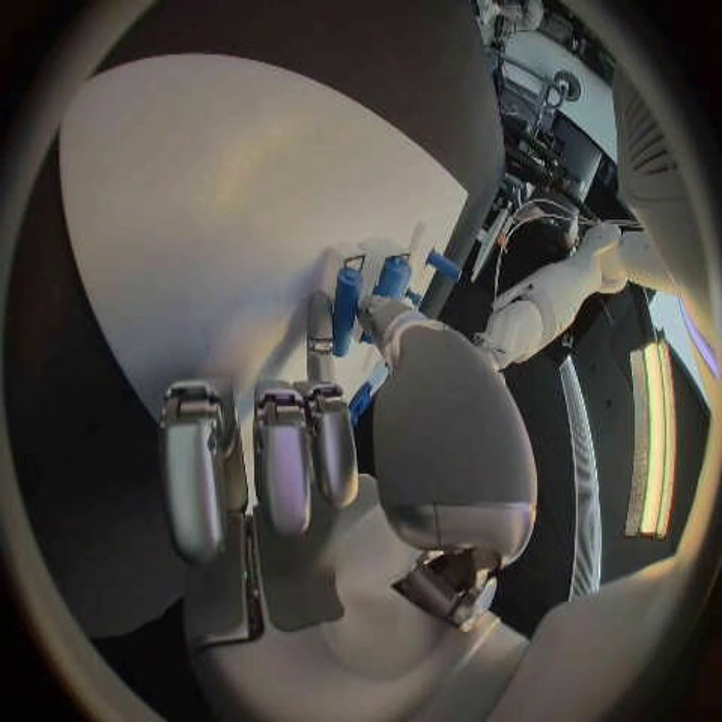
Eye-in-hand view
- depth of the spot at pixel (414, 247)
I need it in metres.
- 0.202 m
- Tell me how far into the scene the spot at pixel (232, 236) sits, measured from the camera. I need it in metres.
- 0.067 m
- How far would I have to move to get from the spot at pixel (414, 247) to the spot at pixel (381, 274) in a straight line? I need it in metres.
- 0.089 m
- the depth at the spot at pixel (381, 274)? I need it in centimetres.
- 14.1 cm
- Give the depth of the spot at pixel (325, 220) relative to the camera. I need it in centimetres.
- 10.1 cm
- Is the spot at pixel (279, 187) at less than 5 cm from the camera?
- no
